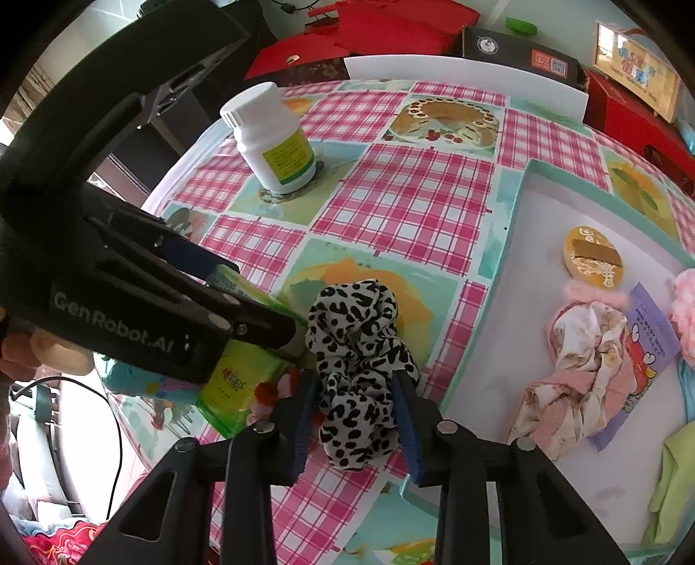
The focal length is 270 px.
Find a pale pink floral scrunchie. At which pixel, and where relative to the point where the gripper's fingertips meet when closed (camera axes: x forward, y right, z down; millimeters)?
(578, 370), offset (-37, 108, -6)

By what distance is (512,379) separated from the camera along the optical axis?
12.3 cm

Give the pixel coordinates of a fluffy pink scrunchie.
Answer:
(684, 304)

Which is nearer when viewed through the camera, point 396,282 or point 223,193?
point 396,282

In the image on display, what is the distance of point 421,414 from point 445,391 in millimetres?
54

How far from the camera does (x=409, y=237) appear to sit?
0.582ft

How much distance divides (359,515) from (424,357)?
10.0 centimetres

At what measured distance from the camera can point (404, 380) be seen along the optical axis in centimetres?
11.1

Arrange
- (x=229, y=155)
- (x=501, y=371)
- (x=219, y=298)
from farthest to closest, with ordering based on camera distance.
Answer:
(x=229, y=155)
(x=501, y=371)
(x=219, y=298)

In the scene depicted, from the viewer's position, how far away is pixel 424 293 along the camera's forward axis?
0.159 meters

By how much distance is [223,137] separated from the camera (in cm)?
33.0

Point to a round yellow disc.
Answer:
[593,257]

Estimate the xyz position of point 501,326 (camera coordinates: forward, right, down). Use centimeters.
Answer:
(13.5, 8.5, 1.1)

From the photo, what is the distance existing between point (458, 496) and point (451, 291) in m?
0.124

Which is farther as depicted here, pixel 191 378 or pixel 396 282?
pixel 396 282

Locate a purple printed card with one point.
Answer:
(652,343)

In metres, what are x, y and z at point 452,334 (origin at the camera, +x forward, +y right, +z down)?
(0.144, 0.057, 0.016)

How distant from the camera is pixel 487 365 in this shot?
13.0 centimetres

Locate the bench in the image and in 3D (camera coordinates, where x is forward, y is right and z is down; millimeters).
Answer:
(404, 204), at (190, 40, -77)

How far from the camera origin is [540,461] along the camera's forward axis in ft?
0.179

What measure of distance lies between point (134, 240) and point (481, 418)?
206 millimetres

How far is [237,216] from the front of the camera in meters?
0.239

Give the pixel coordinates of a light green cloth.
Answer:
(673, 478)
